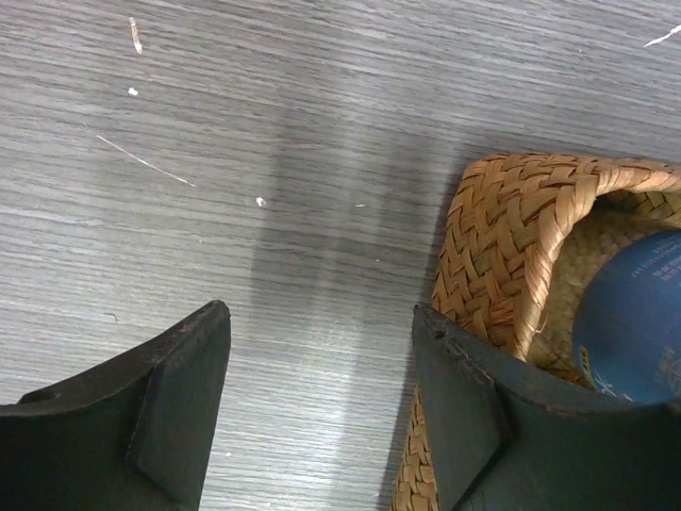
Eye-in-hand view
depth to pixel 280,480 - 0.20 m
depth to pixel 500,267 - 0.13 m
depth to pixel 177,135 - 0.16 m
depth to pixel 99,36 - 0.15 m
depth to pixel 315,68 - 0.16 m
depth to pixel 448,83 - 0.16 m
